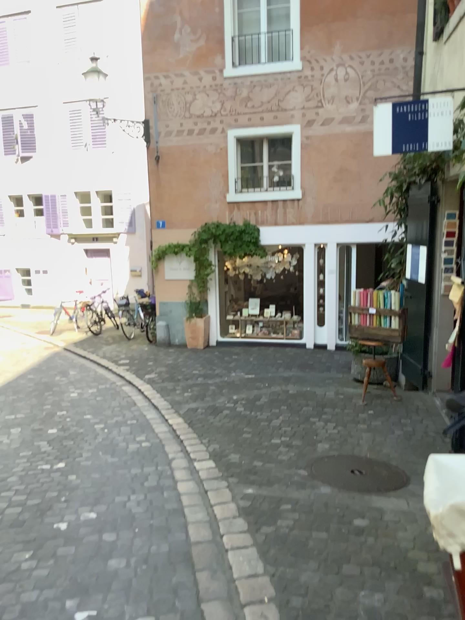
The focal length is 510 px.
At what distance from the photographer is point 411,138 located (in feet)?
13.5

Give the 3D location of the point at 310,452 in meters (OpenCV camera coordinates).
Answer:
(0.62, 1.18, 4.18)

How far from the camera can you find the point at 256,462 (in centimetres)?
392

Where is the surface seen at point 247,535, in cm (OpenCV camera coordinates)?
(7, 122, 276)

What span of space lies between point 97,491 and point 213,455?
100 cm

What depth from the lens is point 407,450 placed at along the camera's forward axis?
14.7ft

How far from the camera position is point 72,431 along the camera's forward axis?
4.89m

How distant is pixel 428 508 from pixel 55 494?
280 centimetres

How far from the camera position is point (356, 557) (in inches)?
99.0

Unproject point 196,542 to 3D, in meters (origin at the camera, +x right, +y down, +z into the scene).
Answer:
(-0.20, 1.25, 2.74)

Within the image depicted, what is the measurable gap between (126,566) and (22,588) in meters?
0.48

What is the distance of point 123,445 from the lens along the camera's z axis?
4461mm

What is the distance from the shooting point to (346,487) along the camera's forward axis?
11.3 feet

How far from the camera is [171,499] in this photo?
10.9 ft

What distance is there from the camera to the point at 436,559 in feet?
8.20
